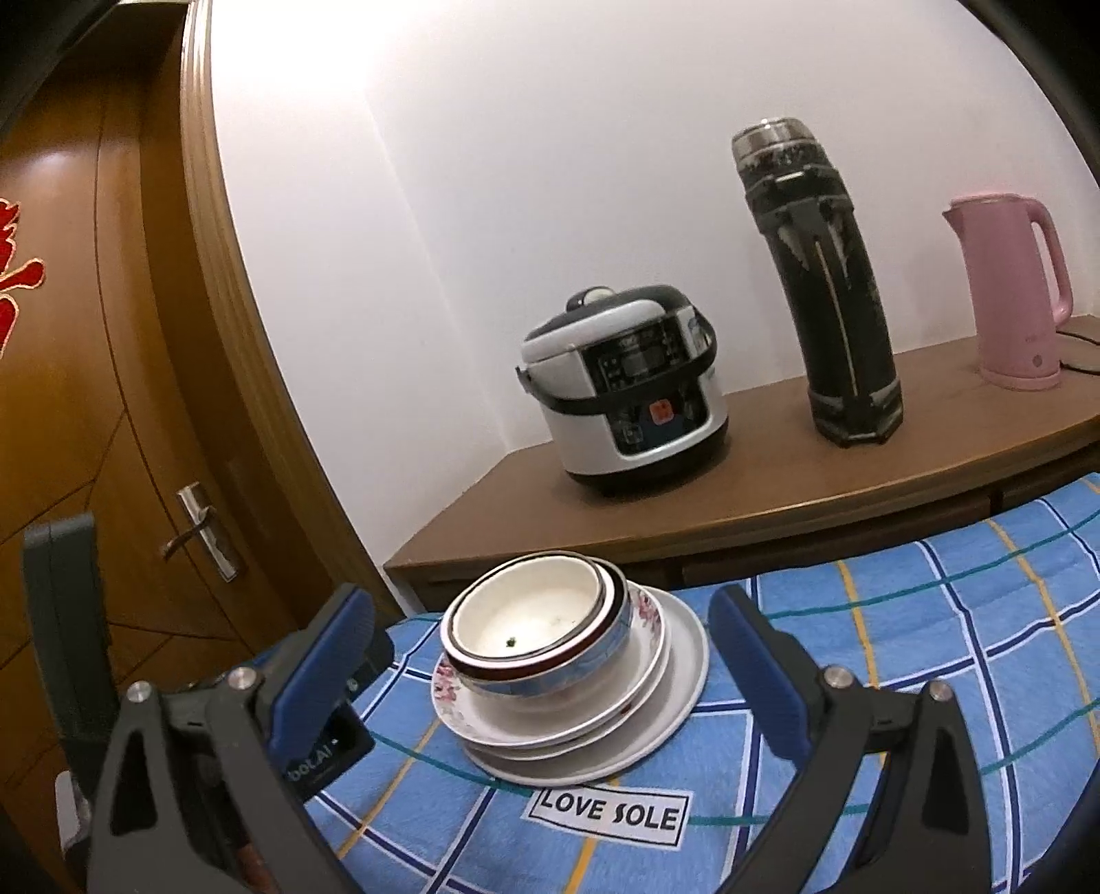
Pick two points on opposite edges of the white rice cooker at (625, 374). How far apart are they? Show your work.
Physical size ~ 21.6 cm
Endpoints: (583, 291), (677, 474)
Size in pixels = sqrt((677 - 583)**2 + (474 - 291)**2) = 206 px
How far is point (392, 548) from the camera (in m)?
0.563
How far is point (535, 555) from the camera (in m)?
0.316
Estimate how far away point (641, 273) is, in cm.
63.7
